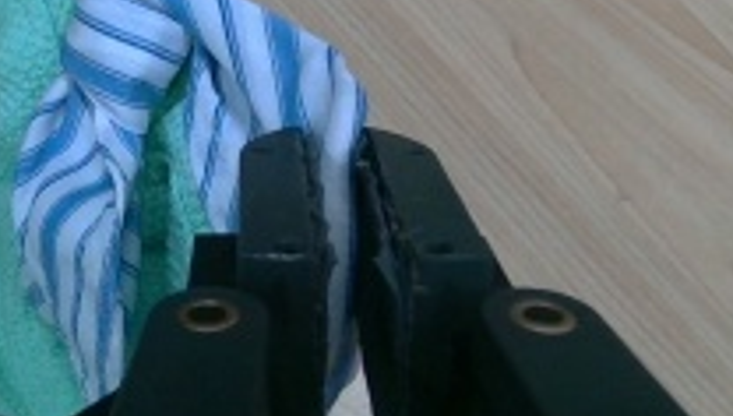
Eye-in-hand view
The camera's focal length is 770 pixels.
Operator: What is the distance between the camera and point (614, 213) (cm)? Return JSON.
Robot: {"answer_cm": 23.3}
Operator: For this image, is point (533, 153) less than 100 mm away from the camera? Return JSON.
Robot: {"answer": false}
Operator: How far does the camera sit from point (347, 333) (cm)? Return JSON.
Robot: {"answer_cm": 9.4}
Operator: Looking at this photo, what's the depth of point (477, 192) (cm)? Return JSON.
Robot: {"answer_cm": 22.8}
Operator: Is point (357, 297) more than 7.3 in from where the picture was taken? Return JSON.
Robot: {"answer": false}
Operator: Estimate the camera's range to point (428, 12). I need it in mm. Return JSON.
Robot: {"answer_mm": 246}
